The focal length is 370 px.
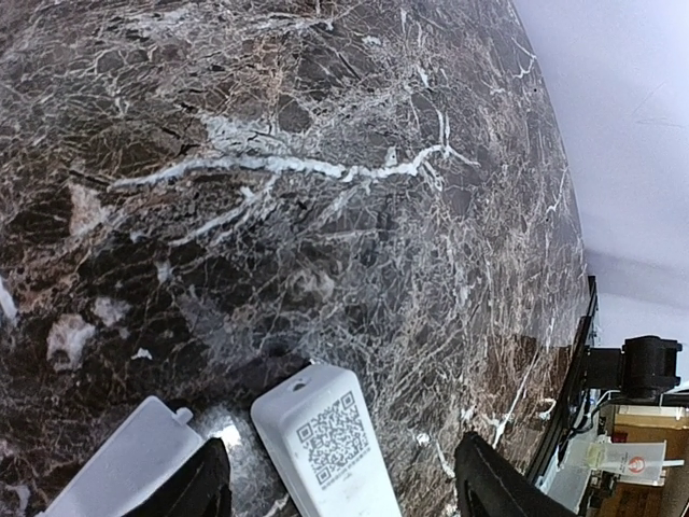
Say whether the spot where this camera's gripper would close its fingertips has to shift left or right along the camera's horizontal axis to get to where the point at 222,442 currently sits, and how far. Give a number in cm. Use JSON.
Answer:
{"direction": "left", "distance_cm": 3.3}

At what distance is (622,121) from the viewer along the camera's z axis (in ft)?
1.403

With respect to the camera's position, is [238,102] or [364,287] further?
[364,287]

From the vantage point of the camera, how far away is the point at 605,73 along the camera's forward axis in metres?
0.411

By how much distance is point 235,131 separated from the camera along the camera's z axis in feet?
0.395

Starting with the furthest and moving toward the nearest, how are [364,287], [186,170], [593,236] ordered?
[593,236] → [364,287] → [186,170]

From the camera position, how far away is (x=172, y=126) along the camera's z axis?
105mm

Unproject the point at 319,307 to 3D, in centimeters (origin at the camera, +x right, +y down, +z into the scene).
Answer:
(-0.6, 1.8, 14.1)

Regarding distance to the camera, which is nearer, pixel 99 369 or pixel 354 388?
pixel 99 369

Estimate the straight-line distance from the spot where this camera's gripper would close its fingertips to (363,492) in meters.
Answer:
0.046

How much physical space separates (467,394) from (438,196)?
0.126 m

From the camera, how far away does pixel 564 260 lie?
0.405 meters

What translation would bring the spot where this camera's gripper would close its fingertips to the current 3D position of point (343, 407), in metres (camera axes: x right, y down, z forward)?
(0.000, -0.004, 0.025)

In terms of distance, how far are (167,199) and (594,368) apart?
55.1 centimetres

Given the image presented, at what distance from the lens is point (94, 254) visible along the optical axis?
0.289 feet

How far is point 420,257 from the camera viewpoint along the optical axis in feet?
0.613

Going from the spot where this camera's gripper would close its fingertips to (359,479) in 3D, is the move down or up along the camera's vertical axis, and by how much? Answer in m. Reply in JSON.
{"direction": "down", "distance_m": 0.028}

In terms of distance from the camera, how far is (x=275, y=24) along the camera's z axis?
13.4cm

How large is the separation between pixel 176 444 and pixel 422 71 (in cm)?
23.1

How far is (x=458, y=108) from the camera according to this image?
233 mm

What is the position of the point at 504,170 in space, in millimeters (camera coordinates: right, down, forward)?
(141, -74, 280)

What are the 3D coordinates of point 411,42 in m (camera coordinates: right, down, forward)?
(0.048, -0.137, 0.202)

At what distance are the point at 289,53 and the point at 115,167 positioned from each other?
3.42 inches

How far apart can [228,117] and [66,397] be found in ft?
0.340

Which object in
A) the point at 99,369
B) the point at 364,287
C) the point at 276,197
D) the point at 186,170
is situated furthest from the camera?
the point at 364,287

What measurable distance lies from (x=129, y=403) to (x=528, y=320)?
31.2 centimetres
